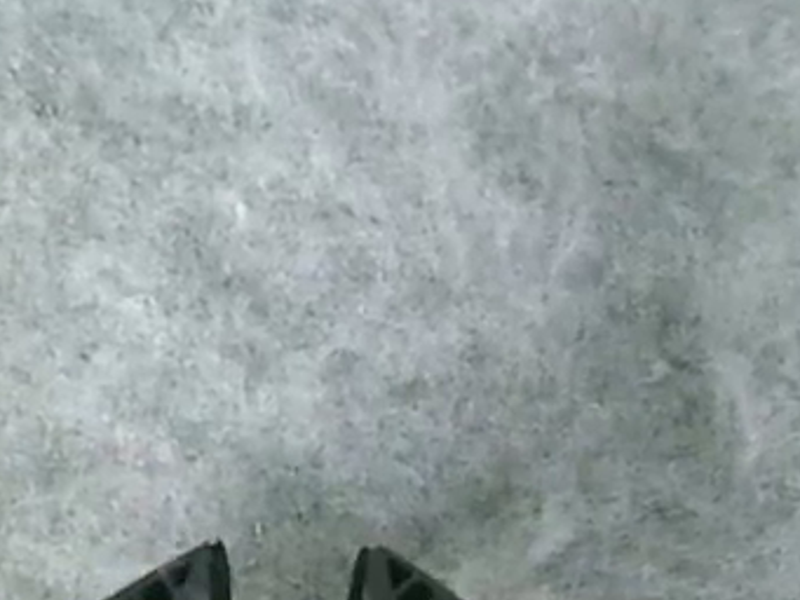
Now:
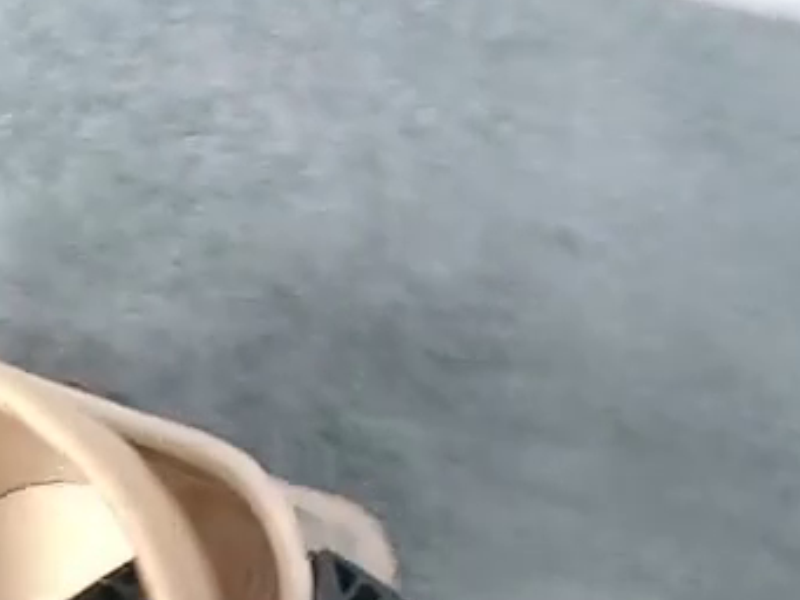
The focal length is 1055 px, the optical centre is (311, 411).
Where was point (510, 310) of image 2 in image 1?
out of view
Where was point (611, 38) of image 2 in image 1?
out of view
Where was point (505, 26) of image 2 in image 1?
out of view
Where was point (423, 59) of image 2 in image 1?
out of view
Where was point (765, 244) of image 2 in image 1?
out of view
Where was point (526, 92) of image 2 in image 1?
out of view
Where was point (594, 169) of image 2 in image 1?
out of view
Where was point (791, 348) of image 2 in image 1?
out of view
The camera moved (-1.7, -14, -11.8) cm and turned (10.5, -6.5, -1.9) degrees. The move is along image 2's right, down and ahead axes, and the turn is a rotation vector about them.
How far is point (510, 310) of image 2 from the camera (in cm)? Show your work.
Same point in image 1: out of view, so can't triangulate
Depth by eye ~ 32.1 cm
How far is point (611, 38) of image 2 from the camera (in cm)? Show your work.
Same point in image 1: out of view, so can't triangulate
Depth by eye ~ 34.8 cm
